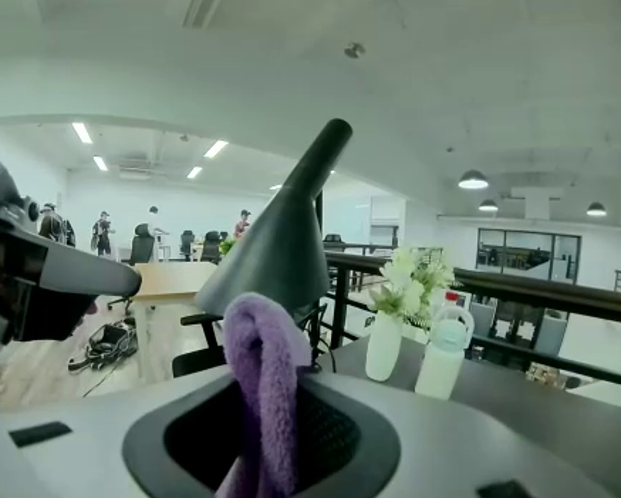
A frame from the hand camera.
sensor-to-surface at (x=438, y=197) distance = 5.62 m
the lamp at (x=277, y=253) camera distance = 0.21 m
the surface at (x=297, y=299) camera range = 0.19 m
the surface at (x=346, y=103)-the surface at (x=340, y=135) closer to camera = the surface at (x=340, y=135)
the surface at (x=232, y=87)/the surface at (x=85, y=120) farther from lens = the surface at (x=232, y=87)
